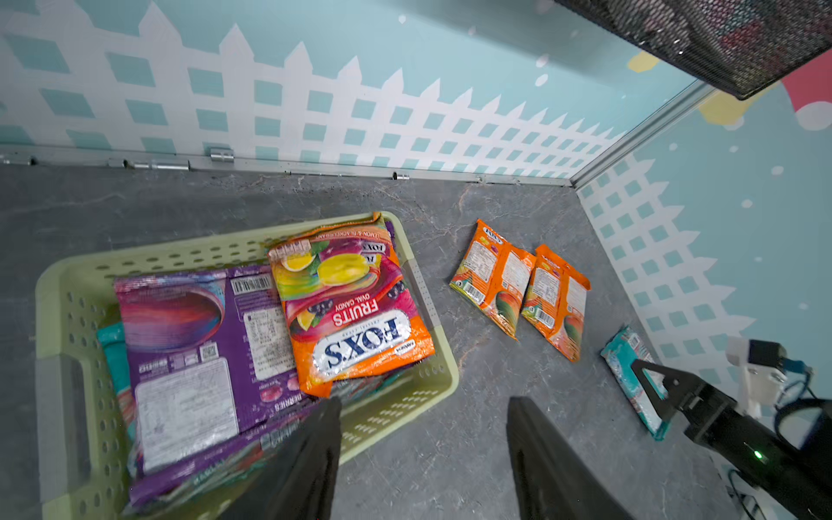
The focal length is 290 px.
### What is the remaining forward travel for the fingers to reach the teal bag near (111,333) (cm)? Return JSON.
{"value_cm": 12.4}

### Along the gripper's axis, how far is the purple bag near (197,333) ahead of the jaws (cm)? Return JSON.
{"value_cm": 13.0}

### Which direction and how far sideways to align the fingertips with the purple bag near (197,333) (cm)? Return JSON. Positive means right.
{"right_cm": -19.0}

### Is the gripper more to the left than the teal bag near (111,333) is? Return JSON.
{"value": false}

